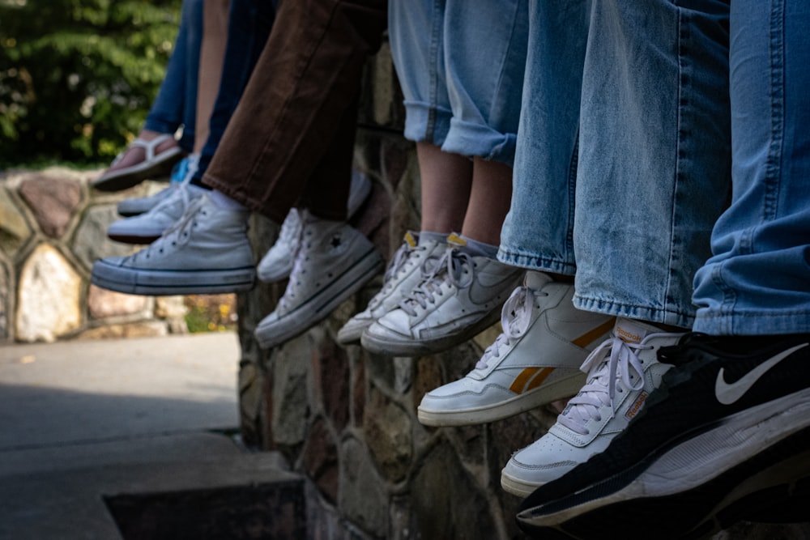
Input: Check which of the flip flop sandal and the shoe sole at (x=171, y=280) is farther from the camera.
Output: The flip flop sandal.
Input: Next: overall length of the shoe sole at (x=171, y=280).
Output: 0.9 feet.
Input: Find the real distance, not the image one, between the shoe sole at (x=171, y=280) and the flip flop sandal at (x=142, y=167).
Output: 2.0 feet.
Input: is the flip flop sandal thinner than 0.1 feet across
Output: No.
